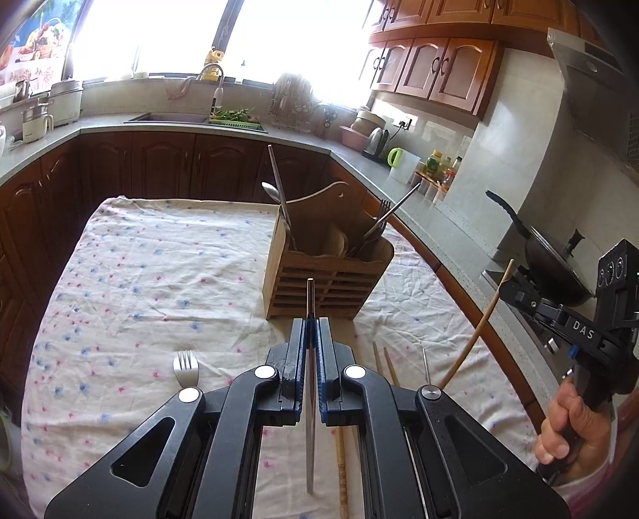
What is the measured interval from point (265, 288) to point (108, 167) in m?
1.269

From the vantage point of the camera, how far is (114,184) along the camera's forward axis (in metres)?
0.992

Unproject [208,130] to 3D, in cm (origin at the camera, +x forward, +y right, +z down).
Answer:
(100.5, -48.0, -63.9)

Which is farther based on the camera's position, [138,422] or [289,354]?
[138,422]

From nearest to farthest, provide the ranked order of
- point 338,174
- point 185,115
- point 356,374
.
point 356,374
point 338,174
point 185,115

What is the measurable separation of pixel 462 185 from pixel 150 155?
1.460 meters

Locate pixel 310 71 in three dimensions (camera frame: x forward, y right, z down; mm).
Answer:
(1491, 24, -1473)

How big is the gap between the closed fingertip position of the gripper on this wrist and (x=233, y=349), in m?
0.187

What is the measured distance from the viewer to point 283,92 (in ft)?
4.205

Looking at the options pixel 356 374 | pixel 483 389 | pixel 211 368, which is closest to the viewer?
pixel 356 374

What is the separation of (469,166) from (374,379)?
3.462 feet

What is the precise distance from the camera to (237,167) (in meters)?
1.185

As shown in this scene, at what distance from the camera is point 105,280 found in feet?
0.904

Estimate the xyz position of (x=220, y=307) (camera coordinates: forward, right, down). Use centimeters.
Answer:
(32.1, -12.0, 6.2)

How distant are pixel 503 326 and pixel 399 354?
293 millimetres

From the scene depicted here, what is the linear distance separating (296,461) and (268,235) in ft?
1.319

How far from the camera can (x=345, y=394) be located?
70mm

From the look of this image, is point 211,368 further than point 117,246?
No

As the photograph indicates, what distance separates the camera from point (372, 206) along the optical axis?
90.3 cm

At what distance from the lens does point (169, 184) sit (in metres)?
1.120

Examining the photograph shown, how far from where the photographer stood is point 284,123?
1441 mm

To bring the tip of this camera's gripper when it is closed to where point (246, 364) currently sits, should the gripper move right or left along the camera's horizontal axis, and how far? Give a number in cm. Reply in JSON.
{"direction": "left", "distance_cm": 7.2}

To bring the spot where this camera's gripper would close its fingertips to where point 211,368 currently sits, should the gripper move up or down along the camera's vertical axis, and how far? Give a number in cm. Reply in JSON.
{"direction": "down", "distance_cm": 8.6}

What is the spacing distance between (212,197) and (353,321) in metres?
1.143

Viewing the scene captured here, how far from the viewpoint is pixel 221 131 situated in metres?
1.029

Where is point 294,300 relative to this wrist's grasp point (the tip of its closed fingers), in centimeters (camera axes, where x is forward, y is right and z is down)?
(18.8, -1.7, 1.5)

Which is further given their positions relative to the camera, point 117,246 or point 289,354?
point 117,246
